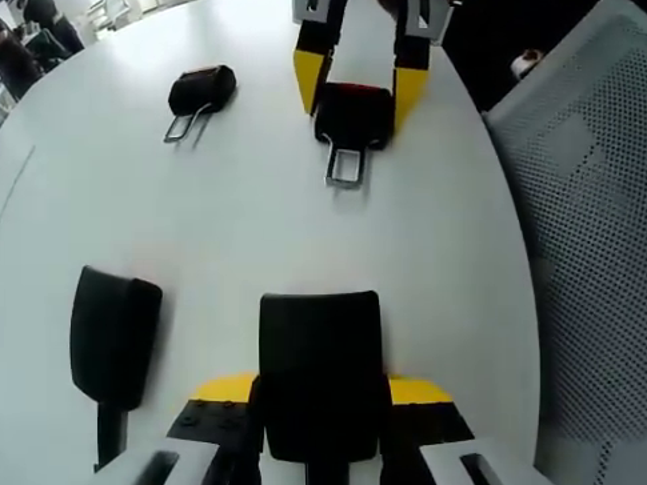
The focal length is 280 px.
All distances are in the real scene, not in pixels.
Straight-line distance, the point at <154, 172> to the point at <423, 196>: 183 millimetres.
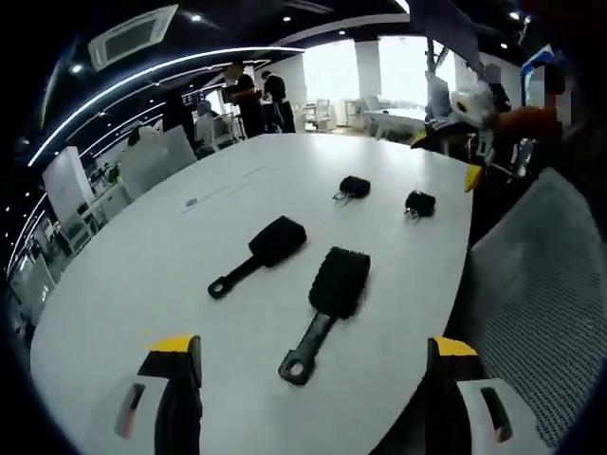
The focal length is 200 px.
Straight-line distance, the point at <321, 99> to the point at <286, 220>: 4738 millimetres.
